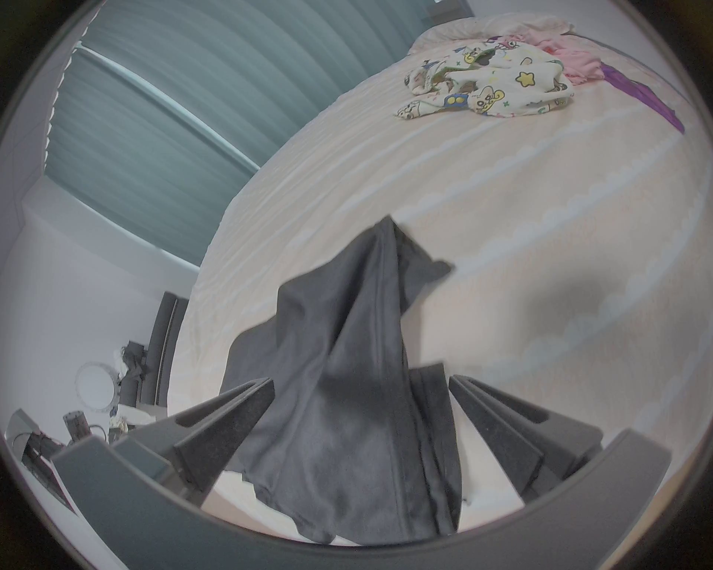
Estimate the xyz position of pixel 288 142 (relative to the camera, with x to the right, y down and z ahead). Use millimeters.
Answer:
(-376, -798, 887)

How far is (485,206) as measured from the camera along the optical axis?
0.137 m

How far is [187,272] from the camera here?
6.232ft

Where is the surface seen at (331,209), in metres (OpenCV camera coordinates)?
(-0.036, -0.110, 0.268)

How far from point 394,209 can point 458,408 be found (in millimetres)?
186

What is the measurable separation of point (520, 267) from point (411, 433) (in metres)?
0.132

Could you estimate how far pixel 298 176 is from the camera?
17.25 inches

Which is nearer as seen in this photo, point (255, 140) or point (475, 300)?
point (475, 300)

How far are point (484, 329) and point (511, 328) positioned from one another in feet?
0.057

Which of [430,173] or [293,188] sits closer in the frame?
[430,173]

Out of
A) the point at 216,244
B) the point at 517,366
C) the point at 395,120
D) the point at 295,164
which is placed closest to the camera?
the point at 517,366

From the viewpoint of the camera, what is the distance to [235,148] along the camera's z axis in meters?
1.117

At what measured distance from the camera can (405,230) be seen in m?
0.176

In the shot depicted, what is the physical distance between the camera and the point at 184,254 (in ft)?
5.902

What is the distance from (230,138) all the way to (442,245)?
1705 millimetres

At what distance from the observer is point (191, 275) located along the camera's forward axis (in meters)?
1.929

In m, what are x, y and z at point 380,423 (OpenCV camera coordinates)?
(0.016, 0.092, 0.111)

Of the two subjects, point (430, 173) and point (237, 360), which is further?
point (237, 360)

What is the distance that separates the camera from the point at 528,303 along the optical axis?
0.098 metres

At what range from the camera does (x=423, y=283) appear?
13.9 cm

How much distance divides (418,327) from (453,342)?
0.028m

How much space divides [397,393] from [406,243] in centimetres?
11.5

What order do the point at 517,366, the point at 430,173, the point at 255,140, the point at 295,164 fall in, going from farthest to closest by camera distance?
the point at 255,140
the point at 295,164
the point at 430,173
the point at 517,366
